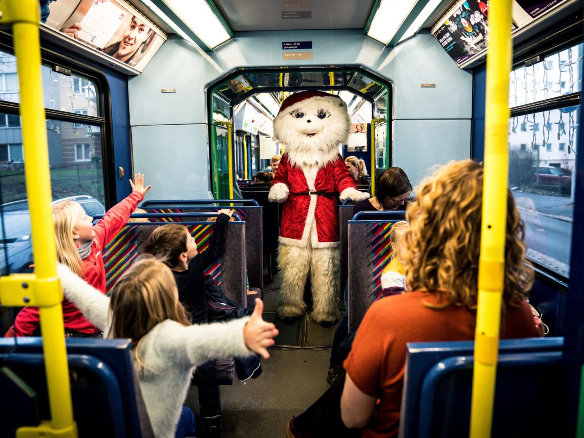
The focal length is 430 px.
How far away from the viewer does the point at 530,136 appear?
321cm

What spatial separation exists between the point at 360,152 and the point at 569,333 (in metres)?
10.7

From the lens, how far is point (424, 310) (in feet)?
3.72

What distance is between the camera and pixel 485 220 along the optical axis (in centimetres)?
91

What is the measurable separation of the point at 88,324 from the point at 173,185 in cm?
285

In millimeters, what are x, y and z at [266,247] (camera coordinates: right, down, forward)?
(-346, 384, 5772)

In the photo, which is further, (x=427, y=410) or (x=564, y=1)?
(x=564, y=1)

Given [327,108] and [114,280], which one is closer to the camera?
[114,280]

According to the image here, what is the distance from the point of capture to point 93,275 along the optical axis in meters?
2.40

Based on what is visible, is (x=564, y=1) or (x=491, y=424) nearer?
(x=491, y=424)

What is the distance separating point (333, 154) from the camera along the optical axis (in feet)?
14.1

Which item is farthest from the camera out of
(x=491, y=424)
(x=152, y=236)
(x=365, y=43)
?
(x=365, y=43)

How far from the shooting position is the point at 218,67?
4760mm

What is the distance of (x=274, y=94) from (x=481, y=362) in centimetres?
960

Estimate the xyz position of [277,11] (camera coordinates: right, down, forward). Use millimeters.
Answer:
(-138, -2002, 4130)

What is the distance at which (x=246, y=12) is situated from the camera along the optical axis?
4.12 metres

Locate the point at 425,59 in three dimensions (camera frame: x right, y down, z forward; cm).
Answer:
(145, -173, 461)

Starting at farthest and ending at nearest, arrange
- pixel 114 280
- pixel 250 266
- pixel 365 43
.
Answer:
pixel 365 43
pixel 250 266
pixel 114 280

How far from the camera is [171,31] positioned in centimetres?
458

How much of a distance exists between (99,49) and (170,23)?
0.71 metres

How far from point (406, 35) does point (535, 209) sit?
92.8 inches

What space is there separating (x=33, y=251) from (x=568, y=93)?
3076mm

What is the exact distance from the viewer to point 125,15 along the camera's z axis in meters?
3.77
